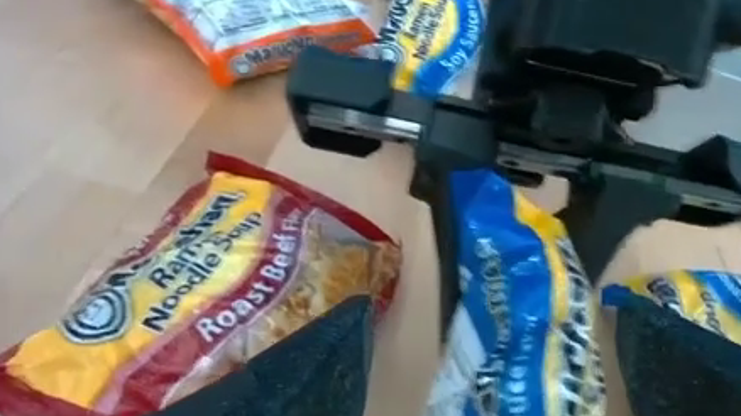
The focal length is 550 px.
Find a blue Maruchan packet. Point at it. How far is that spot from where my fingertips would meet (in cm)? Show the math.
Where the fingertips would meet: pixel (492, 316), depth ≈ 11.0 cm
Blue Maruchan packet: pixel (516, 394), depth ≈ 13.1 cm
Forward = object depth − fingertip depth = 13.1 − 11.0 = 2.1 cm
Right of the fingertips ≈ 0.8 cm
Down from the fingertips ≈ 2.3 cm
Distance = √(forward² + right² + down²) = √(2.1² + 0.8² + 2.3²) = 3.2 cm
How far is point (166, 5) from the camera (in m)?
0.331
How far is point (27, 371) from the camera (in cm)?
18.4
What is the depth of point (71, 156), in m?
0.276
